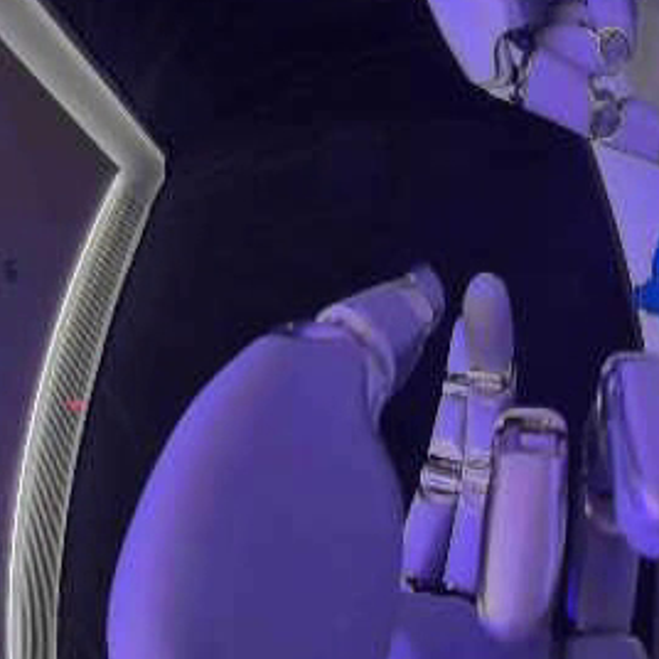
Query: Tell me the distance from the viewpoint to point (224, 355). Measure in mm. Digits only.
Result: 827
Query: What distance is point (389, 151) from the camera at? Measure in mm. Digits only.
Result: 825
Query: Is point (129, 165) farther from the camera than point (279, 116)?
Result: Yep.
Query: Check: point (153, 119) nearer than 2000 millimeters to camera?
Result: Yep.
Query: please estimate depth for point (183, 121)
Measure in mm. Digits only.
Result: 1464
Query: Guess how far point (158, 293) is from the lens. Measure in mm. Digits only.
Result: 1107
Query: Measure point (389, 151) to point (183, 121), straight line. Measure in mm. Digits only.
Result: 1155
